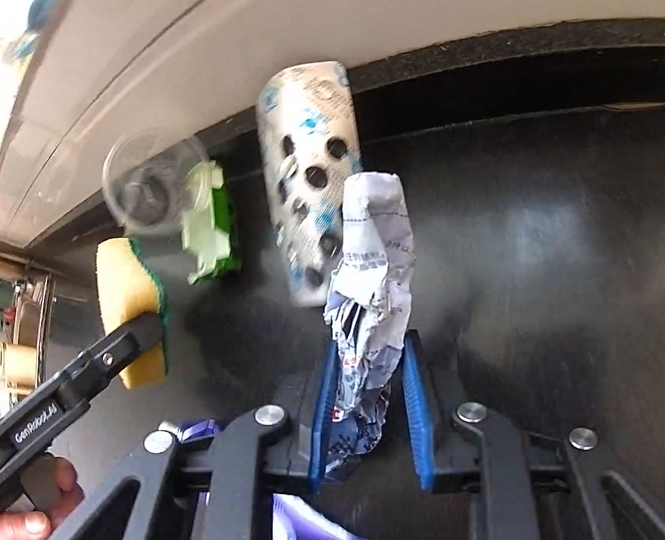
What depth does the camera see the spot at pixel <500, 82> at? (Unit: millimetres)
around 119mm
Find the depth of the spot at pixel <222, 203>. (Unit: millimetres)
around 212mm
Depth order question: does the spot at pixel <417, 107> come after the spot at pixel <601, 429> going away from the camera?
yes
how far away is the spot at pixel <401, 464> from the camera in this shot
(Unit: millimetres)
around 136mm
